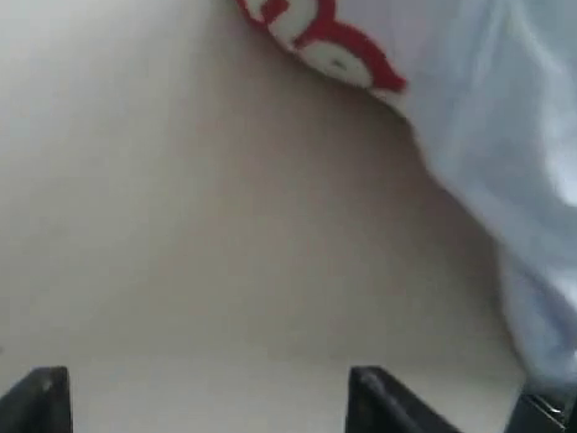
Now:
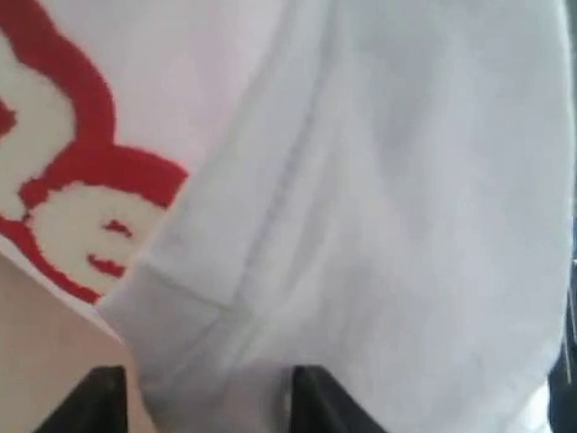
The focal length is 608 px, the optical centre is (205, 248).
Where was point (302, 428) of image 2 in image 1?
on the gripper
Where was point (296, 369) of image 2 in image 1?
on the gripper
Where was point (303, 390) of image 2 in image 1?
on the gripper
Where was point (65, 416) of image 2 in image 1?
on the gripper
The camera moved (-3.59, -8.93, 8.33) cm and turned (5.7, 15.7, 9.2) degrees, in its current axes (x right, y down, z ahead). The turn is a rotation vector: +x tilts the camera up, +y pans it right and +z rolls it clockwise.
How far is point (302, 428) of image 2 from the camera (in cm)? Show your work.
In image 1: it moves with the camera, so can't triangulate
Depth ≈ 10.7 cm
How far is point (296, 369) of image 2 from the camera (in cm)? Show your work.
In image 1: it moves with the camera, so can't triangulate
Depth ≈ 11.5 cm
